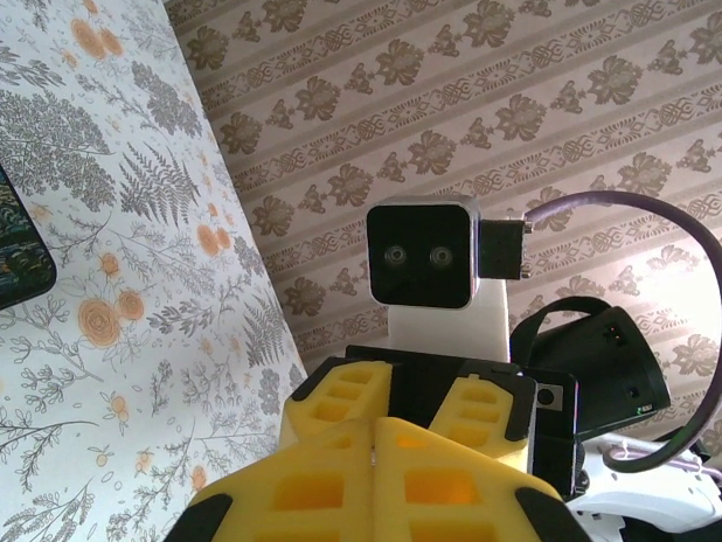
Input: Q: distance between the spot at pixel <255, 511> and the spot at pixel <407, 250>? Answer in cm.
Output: 12.4 centimetres
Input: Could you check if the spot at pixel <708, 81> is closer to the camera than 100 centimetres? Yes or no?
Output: yes
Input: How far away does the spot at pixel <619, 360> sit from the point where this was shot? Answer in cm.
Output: 22.0 centimetres
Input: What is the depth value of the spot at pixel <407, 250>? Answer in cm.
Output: 17.3 centimetres
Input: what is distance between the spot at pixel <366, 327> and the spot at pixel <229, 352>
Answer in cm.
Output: 27.8 centimetres
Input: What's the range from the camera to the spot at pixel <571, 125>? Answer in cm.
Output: 65.2 centimetres
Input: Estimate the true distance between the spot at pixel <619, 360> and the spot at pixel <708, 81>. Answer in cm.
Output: 61.0 centimetres
